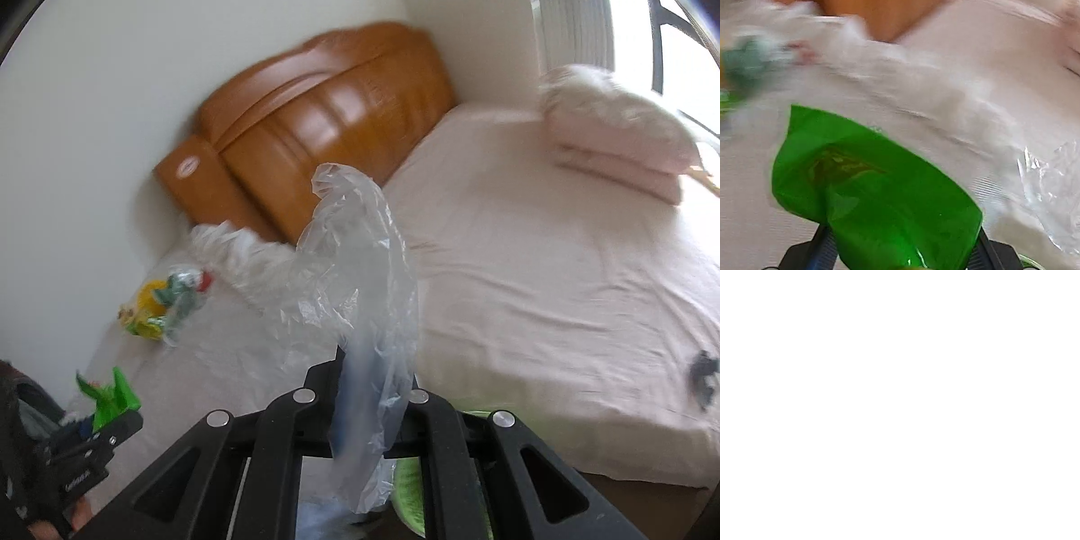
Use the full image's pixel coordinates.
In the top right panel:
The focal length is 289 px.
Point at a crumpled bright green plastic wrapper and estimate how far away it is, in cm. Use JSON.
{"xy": [876, 213], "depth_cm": 9.7}
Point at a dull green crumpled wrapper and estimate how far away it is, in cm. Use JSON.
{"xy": [748, 61], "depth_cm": 28.9}
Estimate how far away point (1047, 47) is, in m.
1.122
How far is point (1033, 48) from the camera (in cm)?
108.8
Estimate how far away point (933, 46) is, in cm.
93.5
